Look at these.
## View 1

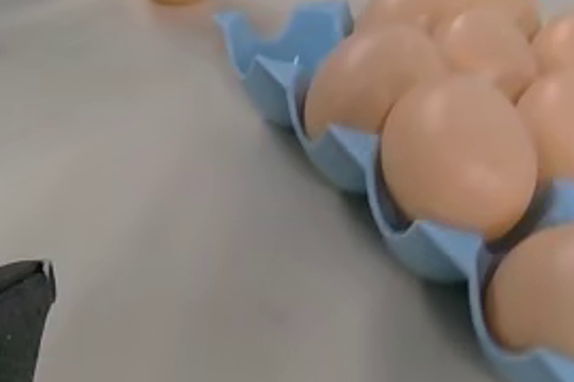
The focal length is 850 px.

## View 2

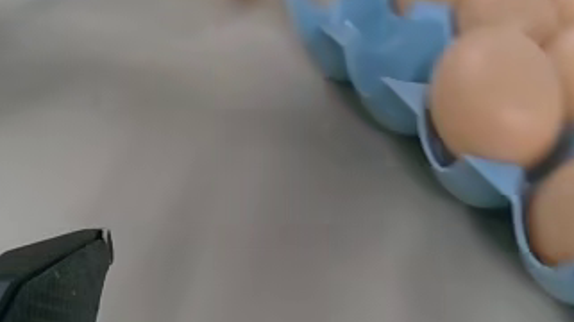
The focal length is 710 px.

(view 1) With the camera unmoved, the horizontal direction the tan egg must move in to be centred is left.
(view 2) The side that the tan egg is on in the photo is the right.
